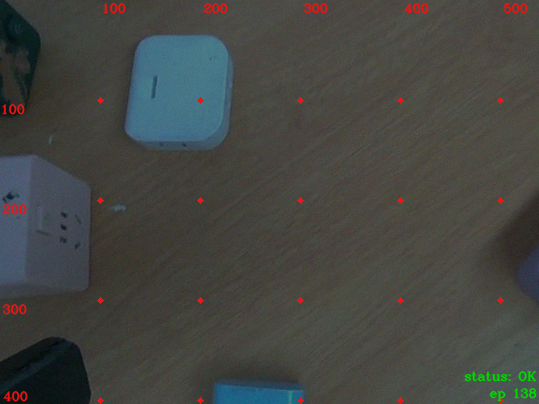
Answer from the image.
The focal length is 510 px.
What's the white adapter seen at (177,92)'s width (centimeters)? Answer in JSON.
{"answer_cm": 5.7}
